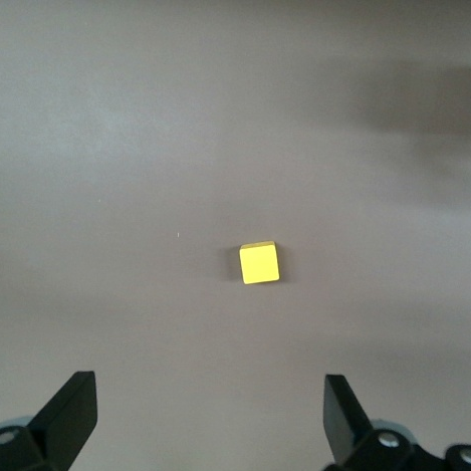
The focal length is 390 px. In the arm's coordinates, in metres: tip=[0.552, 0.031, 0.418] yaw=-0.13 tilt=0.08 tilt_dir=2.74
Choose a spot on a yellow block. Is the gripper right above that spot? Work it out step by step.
Yellow block: pixel (258, 263)
Going straight down, the gripper lands at: (249, 260)
Gap right in the picture ≈ 0.012 m
Gap up in the picture ≈ -0.005 m
Picture right, in the arm's axes = (cos(yaw), sin(yaw)) = (cos(-0.13), sin(-0.13)) = (0.992, -0.130)
Picture up, in the arm's axes = (-sin(yaw), cos(yaw)) = (0.130, 0.992)
Move = gap right × picture right + gap up × picture up = 0.012 × (0.992, -0.130) + (-0.005) × (0.130, 0.992) = (0.011, -0.007) m
New position = tip + move = (0.552, 0.031) + (0.011, -0.007) = (0.563, 0.024) m
Length of the move = √(0.011² + (-0.007)²) = 0.013 m
Lined up (within 0.02 m)? 0.013 < 0.02, so yes
